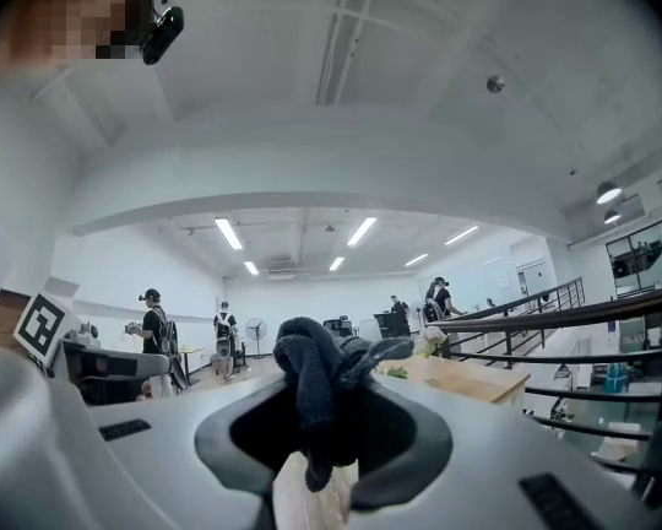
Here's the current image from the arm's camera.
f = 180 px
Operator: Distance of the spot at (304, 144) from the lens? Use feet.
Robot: Around 5 feet.
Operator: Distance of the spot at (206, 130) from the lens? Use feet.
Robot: Around 5 feet.
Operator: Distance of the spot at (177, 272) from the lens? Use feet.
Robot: Around 11 feet.
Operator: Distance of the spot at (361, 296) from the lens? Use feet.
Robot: Around 19 feet.
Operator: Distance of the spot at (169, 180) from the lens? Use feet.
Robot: Around 4 feet.
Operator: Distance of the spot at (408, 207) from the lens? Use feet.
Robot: Around 6 feet.
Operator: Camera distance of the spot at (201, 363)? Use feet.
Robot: It's 13 feet away.
